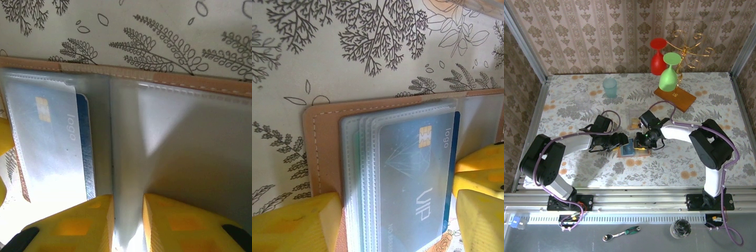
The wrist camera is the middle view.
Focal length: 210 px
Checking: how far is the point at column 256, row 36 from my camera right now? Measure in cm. 6.7 cm
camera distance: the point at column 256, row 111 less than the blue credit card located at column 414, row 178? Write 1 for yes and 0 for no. 1
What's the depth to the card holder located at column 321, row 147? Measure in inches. 3.4 in
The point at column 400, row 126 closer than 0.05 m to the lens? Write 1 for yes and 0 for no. 0
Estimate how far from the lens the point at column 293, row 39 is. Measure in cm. 7.3 cm
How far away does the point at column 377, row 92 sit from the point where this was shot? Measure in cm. 9.7 cm
